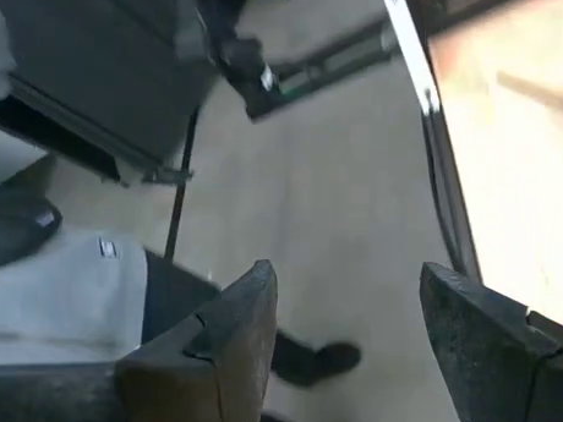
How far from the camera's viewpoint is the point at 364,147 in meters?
1.600

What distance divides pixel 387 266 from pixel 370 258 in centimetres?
7.2

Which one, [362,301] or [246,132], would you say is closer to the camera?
[362,301]

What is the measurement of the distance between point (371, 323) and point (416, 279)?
0.206 m

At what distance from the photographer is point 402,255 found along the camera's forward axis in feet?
4.298

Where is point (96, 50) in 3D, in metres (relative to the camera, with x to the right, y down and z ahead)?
(-0.904, -0.788, 2.019)

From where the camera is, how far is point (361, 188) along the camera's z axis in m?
1.522

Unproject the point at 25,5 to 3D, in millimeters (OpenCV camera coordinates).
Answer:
(-1089, -879, 1779)

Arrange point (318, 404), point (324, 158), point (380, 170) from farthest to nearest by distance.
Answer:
1. point (324, 158)
2. point (380, 170)
3. point (318, 404)

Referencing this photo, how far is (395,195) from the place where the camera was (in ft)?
4.645

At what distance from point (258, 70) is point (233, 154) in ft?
5.078

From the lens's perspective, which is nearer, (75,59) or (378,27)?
(378,27)

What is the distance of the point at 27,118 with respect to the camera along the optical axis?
2241 mm

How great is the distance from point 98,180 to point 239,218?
1.588 metres

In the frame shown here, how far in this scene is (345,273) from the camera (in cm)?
141.6

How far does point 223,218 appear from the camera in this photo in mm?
1956

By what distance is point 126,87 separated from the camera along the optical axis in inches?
85.56

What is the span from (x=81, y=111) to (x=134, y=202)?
0.659 meters

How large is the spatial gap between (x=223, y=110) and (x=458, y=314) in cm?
238.5

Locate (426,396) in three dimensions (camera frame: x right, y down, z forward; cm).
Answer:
(41.2, 52.8, 109.0)

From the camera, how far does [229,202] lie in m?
1.978

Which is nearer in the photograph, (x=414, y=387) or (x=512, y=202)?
(x=512, y=202)

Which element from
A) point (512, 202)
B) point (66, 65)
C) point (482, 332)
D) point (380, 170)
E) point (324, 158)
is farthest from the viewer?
point (66, 65)
